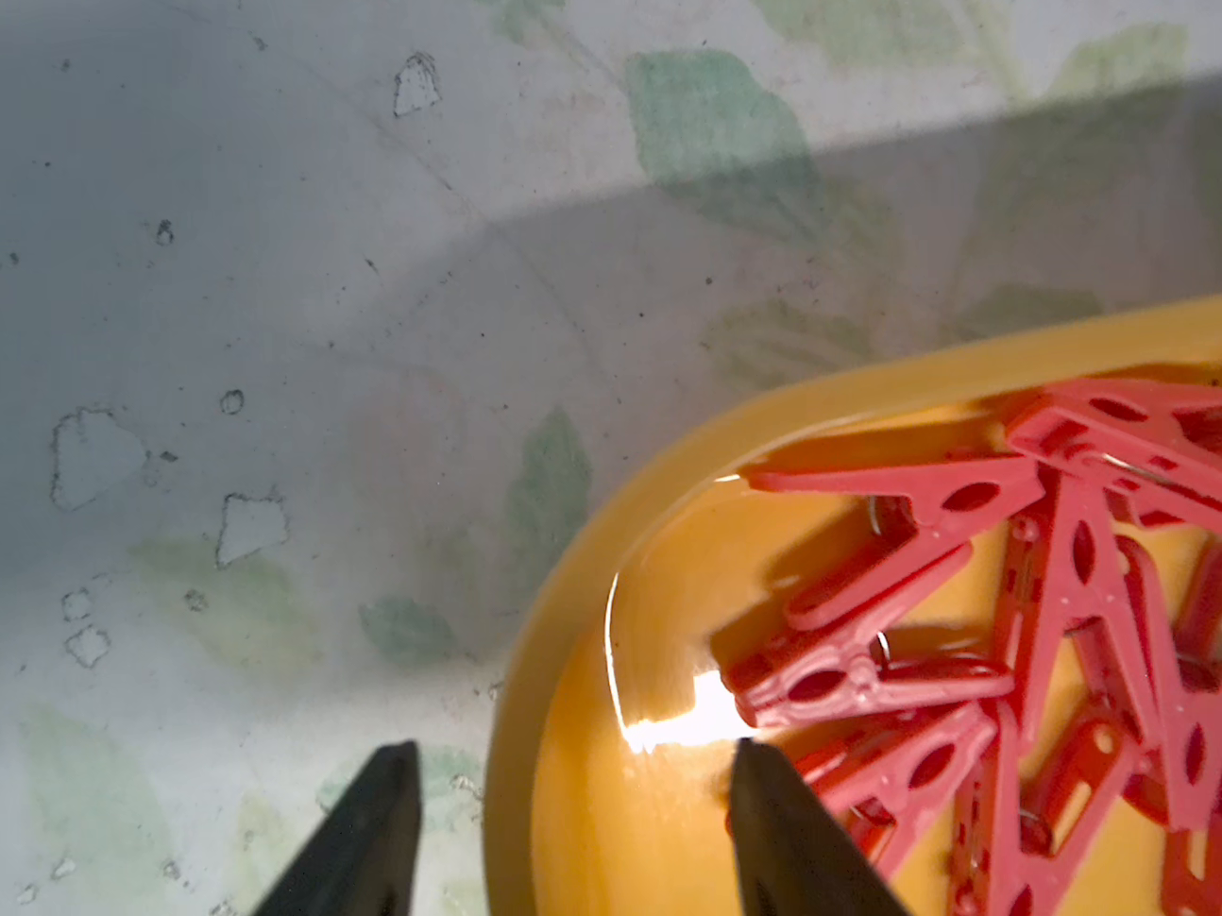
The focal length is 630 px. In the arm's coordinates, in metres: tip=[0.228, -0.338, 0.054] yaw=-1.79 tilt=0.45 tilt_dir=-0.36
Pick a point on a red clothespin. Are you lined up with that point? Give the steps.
Red clothespin: pixel (963, 497)
Going straight down, the gripper lands at: (569, 686)
Offset right in the image ≈ 0.077 m
Offset up in the image ≈ 0.031 m
Image right, in the arm's axes = (cos(yaw), sin(yaw)) = (cos(-1.79), sin(-1.79)) = (-0.217, -0.976)
Image up, in the arm's axes = (-sin(yaw), cos(yaw)) = (0.976, -0.217)
Move = offset right × image right + offset up × image up = 0.077 × (-0.217, -0.976) + 0.031 × (0.976, -0.217) = (0.014, -0.082) m
Goal = tip + move = (0.228, -0.338) + (0.014, -0.082) = (0.242, -0.420) m
Length of the move = √(0.014² + (-0.082)²) = 0.083 m
Lined up (within 0.02 m)? 0.083 ≥ 0.02, so no
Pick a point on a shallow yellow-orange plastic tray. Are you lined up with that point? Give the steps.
Shallow yellow-orange plastic tray: pixel (604, 835)
Going straight down, the gripper lands at: (569, 686)
Offset right in the image ≈ 0.008 m
Offset up in the image ≈ -0.033 m
Image right, in the arm's axes = (cos(yaw), sin(yaw)) = (cos(-1.79), sin(-1.79)) = (-0.217, -0.976)
Image up, in the arm's axes = (-sin(yaw), cos(yaw)) = (0.976, -0.217)
Move = offset right × image right + offset up × image up = 0.008 × (-0.217, -0.976) + (-0.033) × (0.976, -0.217) = (-0.034, -0.001) m
Goal = tip + move = (0.228, -0.338) + (-0.034, -0.001) = (0.194, -0.339) m
Length of the move = √((-0.034)² + (-0.001)²) = 0.034 m
Lined up (within 0.02 m)? 0.034 ≥ 0.02, so no
